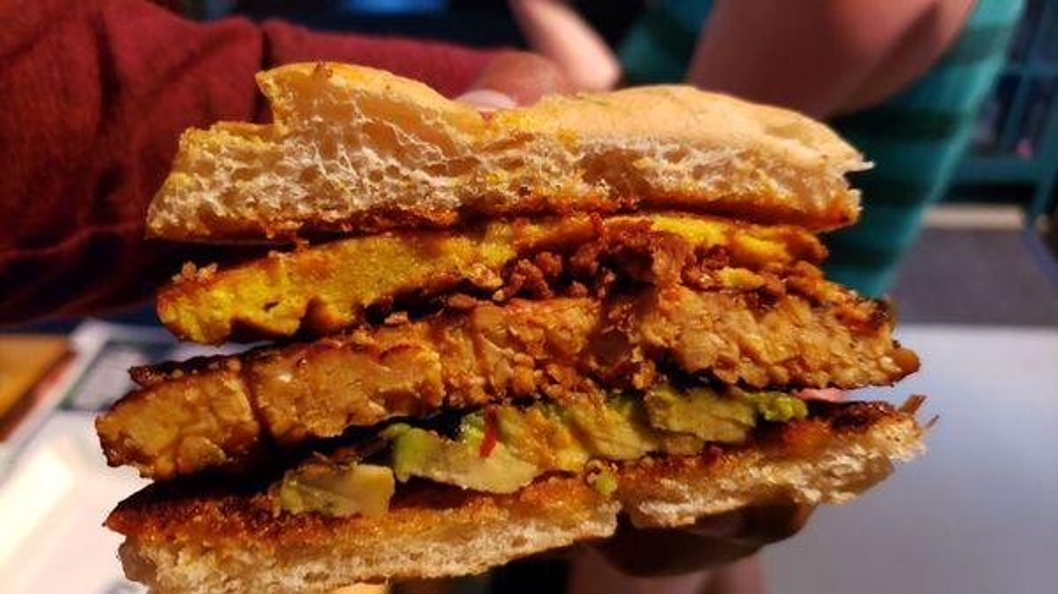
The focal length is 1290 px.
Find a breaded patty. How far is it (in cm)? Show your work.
Location: (491, 371)
Endpoints: (103, 420), (886, 321)
Span in the image = √((886 - 103)² + (420 - 321)²) = 789 px
Real span ≈ 11.1 cm
Depth = focal length × real span / span in the image = 1290 × 11.1 / 789 = 18.1 cm
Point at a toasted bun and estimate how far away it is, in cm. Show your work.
Location: (492, 159)
Endpoints: (175, 164), (857, 154)
Span in the image = √((857 - 175)² + (164 - 154)²) = 682 px
Real span ≈ 9.5 cm
Depth = focal length × real span / span in the image = 1290 × 9.5 / 682 = 18.0 cm
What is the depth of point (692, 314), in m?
0.185
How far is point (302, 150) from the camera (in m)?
0.174
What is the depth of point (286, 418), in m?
0.176
